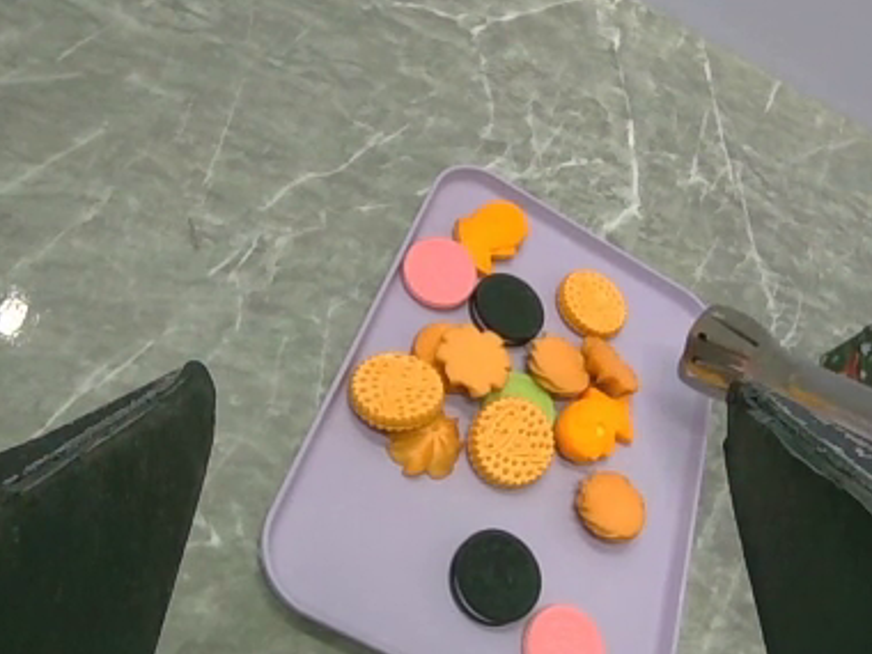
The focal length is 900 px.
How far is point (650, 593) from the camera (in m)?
0.490
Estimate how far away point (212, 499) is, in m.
0.410
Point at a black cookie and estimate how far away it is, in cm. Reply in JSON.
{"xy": [492, 570], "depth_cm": 44.0}
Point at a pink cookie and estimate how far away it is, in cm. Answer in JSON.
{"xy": [441, 276], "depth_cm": 52.7}
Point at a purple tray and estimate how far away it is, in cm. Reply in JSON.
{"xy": [359, 540], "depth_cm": 43.0}
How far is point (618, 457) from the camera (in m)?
0.527
